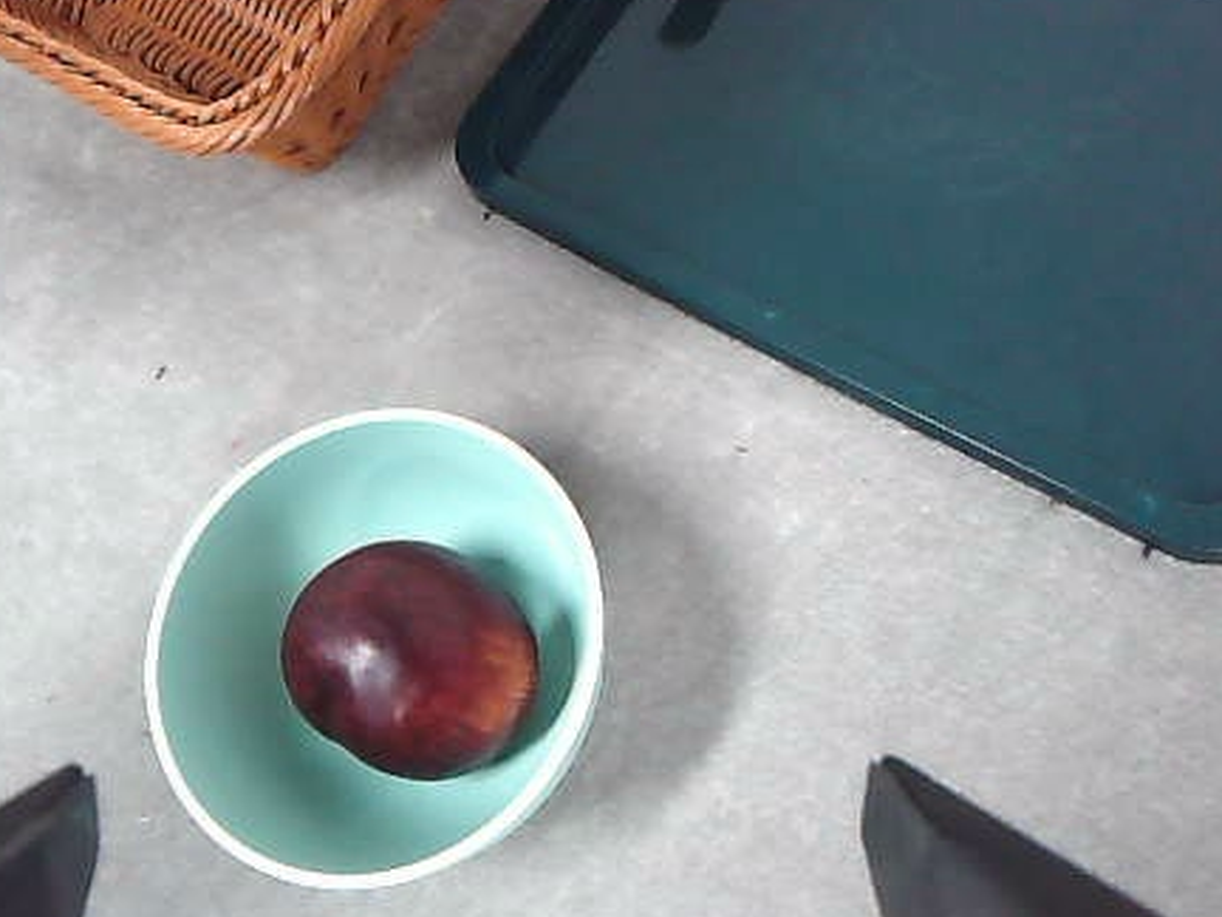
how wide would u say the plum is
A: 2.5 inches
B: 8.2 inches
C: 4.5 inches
A: 2.5 inches
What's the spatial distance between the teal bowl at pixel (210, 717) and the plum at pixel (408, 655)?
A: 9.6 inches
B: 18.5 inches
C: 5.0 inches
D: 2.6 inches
D: 2.6 inches
